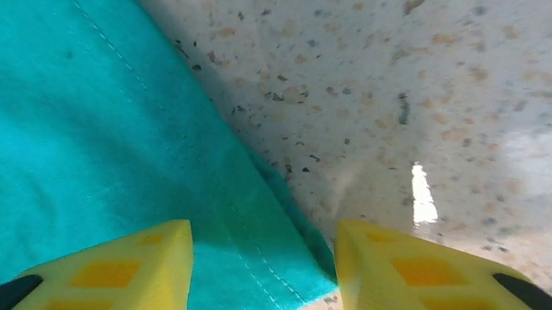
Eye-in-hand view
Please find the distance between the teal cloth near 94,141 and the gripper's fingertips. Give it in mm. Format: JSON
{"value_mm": 51}
